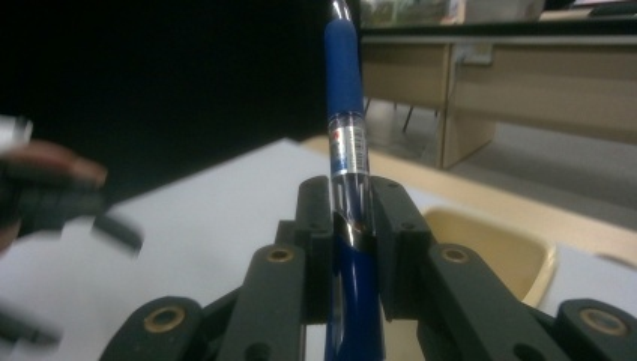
What is the depth separation between the spot at (253, 92) and the spot at (487, 164), the farther of the two (centimeters)? 83.5 centimetres.
Hey, which is nearer the camera, the spot at (511, 161) or the spot at (20, 187)? The spot at (20, 187).
What distance separates the spot at (433, 131) from the camera (centimeters)? 237.6 centimetres.
